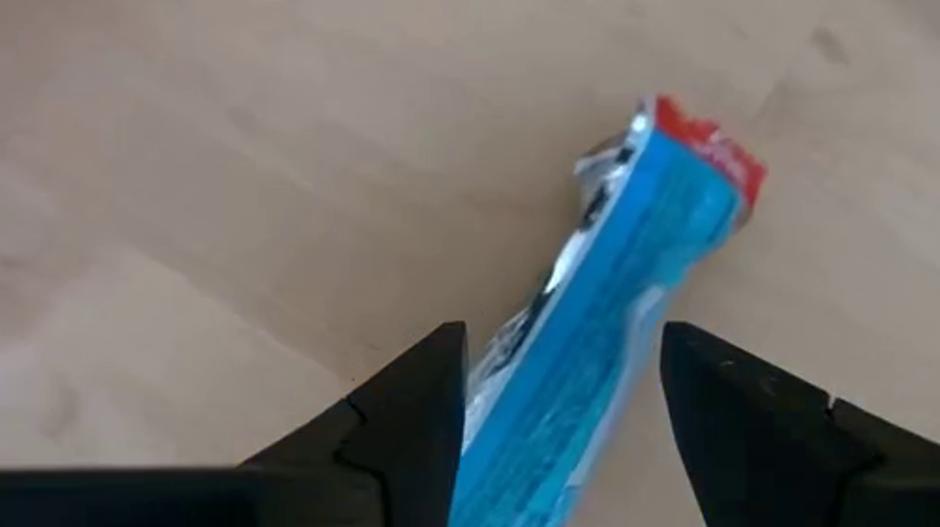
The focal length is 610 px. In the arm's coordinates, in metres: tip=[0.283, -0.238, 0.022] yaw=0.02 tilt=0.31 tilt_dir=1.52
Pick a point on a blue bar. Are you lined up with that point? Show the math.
Blue bar: at (608, 306)
Spot straight below the gripper: (567, 346)
Offset right in the image ≈ 0.005 m
Offset up in the image ≈ 0.010 m
Image right, in the arm's axes = (cos(yaw), sin(yaw)) = (cos(0.02), sin(0.02)) = (1.000, 0.020)
Image up, in the arm's axes = (-sin(yaw), cos(yaw)) = (-0.020, 1.000)
Move = offset right * image right + offset up * image up = 0.005 * (1.000, 0.020) + 0.010 * (-0.020, 1.000) = (0.005, 0.010) m
New position = tip + move = (0.283, -0.238) + (0.005, 0.010) = (0.288, -0.228) m
Length of the move = sqrt(0.005^2 + 0.010^2) = 0.011 m
Lined up (within 0.02 m)? 0.011 < 0.02, so yes
